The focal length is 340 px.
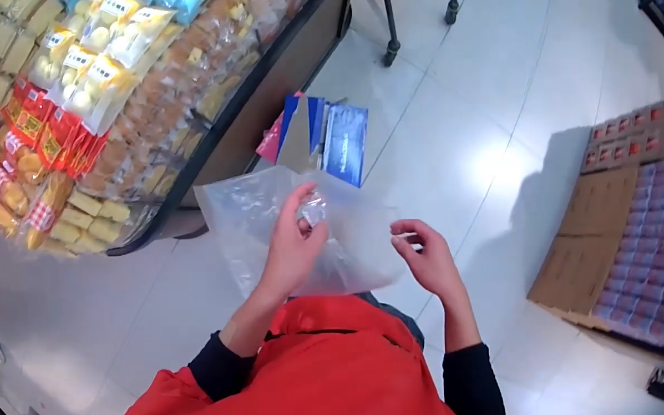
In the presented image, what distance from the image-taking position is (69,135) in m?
0.45

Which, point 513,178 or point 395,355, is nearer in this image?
point 395,355

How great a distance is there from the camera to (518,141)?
1.68 m

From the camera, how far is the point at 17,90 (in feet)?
1.43

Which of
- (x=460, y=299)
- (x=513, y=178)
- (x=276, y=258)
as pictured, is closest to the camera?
(x=276, y=258)

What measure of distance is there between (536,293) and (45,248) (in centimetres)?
199.1

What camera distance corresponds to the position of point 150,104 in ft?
1.79

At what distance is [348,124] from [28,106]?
3.214 feet

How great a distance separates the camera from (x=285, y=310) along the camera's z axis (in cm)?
62.6

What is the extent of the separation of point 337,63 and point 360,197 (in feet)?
2.20

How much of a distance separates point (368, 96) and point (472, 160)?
2.136 ft

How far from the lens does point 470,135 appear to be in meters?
1.70

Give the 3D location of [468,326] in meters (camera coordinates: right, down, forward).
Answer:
(0.209, 0.187, 0.474)

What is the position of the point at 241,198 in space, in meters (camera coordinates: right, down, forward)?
(-0.171, -0.015, 0.632)

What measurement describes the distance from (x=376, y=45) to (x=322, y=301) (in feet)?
4.47

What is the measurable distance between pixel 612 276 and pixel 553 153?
33.14 inches

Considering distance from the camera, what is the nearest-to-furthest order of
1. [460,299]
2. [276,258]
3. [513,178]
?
1. [276,258]
2. [460,299]
3. [513,178]

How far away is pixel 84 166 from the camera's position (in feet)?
1.64

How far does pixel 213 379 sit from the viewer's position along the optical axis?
44.9cm

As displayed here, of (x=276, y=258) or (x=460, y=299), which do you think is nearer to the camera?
(x=276, y=258)

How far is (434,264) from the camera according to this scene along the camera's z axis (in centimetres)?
50.9

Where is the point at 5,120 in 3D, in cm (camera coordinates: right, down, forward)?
(-65.7, -14.6, 43.4)
